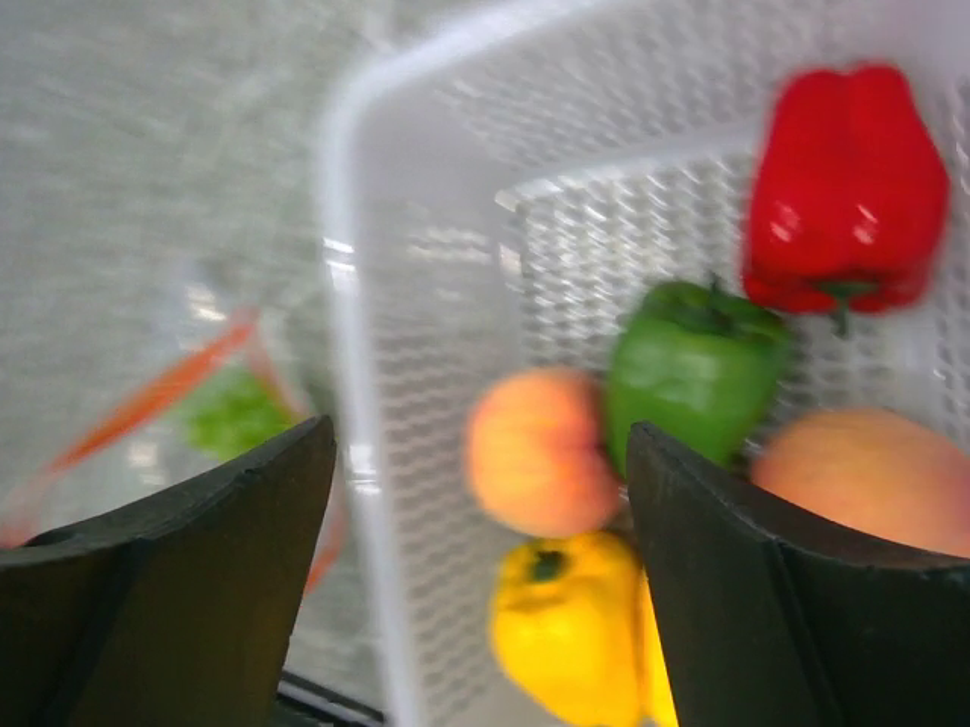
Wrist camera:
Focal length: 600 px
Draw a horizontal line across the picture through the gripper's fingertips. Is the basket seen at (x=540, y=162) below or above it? Above
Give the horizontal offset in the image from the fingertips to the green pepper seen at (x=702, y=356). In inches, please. Right: 3.2 in
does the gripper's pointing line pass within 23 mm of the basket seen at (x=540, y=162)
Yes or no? No
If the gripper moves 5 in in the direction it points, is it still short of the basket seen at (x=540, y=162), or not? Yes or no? Yes
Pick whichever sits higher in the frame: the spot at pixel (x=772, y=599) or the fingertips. The fingertips
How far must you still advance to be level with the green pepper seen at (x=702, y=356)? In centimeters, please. 6.1 cm
